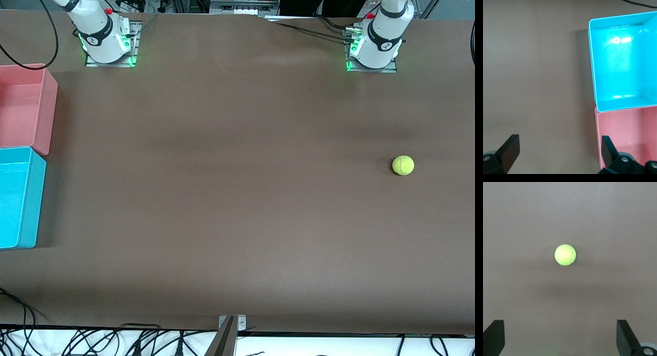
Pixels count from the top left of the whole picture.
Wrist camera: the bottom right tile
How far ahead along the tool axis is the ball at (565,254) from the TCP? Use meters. 0.408 m
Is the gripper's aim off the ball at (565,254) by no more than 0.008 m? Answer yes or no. no
